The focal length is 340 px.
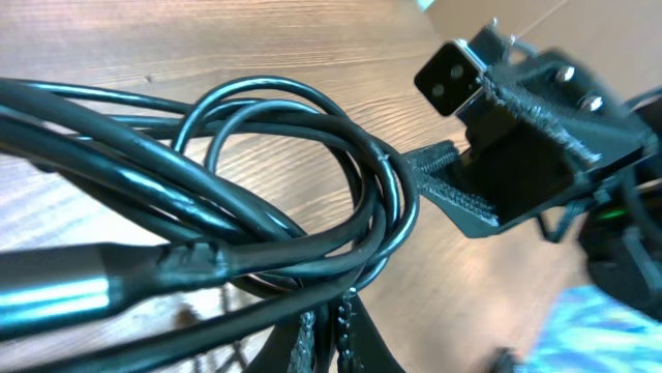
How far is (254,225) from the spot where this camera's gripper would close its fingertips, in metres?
0.033

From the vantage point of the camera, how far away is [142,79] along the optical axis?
40.0 centimetres

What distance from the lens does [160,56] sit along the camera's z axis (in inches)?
16.72

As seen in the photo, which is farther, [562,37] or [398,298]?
[562,37]

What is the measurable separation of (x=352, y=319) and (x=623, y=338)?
1091mm

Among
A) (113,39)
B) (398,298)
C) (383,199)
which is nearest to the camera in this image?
(383,199)

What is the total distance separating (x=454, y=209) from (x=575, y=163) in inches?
2.38

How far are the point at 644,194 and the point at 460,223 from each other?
0.143m

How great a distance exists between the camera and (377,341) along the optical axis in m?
0.065

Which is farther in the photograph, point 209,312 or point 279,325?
point 209,312

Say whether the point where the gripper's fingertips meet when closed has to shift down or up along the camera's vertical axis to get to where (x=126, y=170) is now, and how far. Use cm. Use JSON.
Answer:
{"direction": "up", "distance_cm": 3.7}

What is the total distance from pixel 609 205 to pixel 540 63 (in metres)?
0.140

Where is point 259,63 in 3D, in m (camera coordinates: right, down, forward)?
(-0.111, -0.187, 0.510)

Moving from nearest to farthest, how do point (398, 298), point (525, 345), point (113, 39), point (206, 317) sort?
point (206, 317) < point (113, 39) < point (398, 298) < point (525, 345)

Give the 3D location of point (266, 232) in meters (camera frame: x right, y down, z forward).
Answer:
(-0.016, 0.011, 0.082)

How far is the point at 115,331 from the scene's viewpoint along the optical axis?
0.302 m

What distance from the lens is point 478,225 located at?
7.67 inches

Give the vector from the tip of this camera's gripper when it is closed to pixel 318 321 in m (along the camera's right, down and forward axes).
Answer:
(-0.003, 0.000, -0.011)

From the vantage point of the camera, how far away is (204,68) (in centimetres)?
45.2

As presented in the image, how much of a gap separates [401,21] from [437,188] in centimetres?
74.7

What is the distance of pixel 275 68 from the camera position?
1.718 feet

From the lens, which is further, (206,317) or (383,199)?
(206,317)

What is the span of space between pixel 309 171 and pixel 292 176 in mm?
32

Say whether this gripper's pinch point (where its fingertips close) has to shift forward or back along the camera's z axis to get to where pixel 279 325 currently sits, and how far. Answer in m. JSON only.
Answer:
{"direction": "back", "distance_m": 0.024}

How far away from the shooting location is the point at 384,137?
60.9cm

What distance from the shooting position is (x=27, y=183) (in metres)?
0.305

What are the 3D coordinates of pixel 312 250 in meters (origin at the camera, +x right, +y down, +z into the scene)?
(-0.005, 0.015, 0.083)
